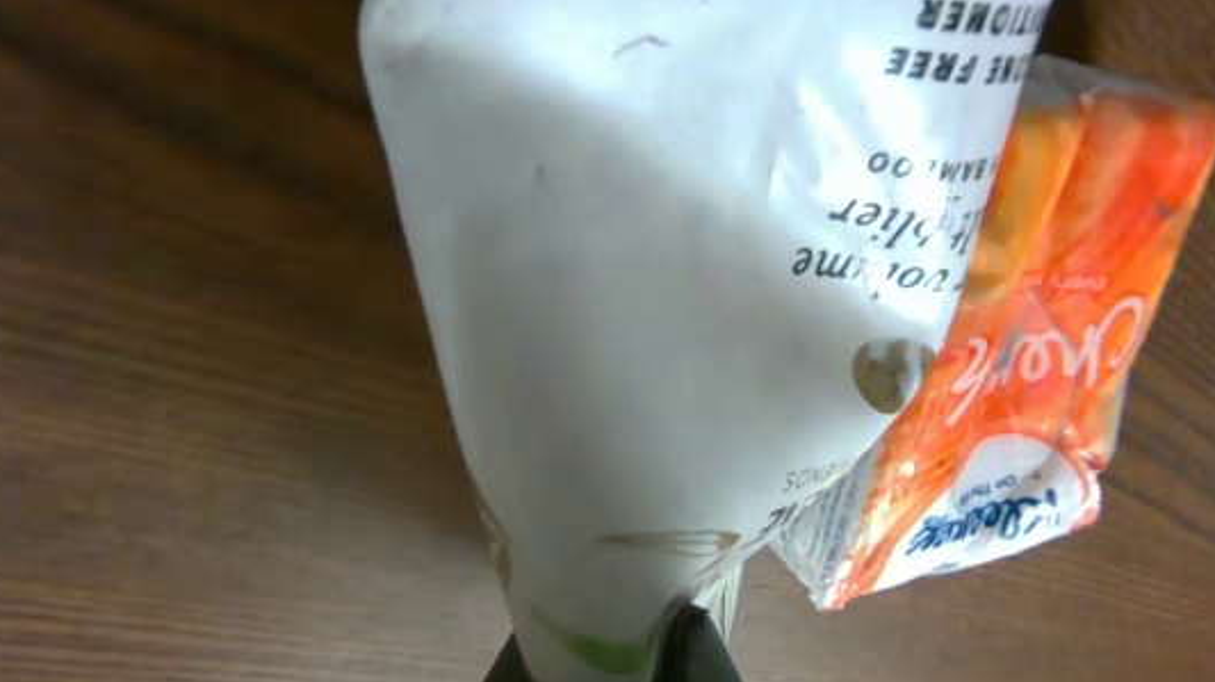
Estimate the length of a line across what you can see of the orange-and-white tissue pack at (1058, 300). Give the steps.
Actual size ≈ 7.9 cm
Edges: (908, 579), (1171, 94)
Apparent size = sqrt((1171 - 908)^2 + (579 - 94)^2) = 552 px
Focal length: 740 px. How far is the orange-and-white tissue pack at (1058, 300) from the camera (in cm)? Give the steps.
Depth = focal length * actual size / apparent size = 740 * 7.9 / 552 = 10.6 cm
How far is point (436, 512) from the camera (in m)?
0.110
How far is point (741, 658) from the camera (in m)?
0.153
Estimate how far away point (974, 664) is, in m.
0.190
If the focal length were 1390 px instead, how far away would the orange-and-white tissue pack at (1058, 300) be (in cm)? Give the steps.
Depth = focal length * actual size / apparent size = 1390 * 7.9 / 552 = 19.9 cm
